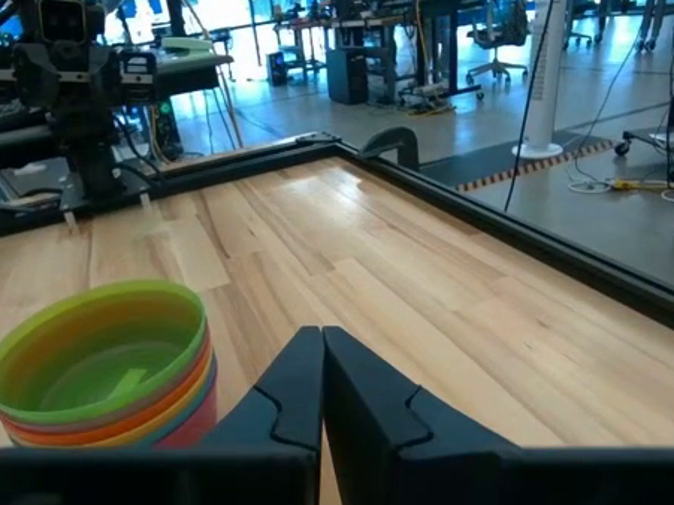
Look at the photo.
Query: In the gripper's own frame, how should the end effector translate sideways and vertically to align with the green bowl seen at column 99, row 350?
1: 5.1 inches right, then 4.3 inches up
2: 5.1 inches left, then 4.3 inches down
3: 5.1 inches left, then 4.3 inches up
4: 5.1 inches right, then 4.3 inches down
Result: 2
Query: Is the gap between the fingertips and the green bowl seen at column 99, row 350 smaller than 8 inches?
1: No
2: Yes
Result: 1
